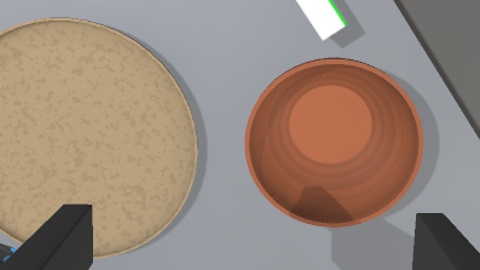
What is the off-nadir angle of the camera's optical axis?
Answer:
21 deg
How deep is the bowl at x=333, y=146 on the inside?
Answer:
3.3 centimeters
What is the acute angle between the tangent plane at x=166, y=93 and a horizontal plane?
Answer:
17 deg
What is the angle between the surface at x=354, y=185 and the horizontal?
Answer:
52 deg
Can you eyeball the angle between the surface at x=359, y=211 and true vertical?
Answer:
12 deg
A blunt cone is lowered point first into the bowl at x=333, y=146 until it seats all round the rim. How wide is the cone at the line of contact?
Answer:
8.4 centimeters
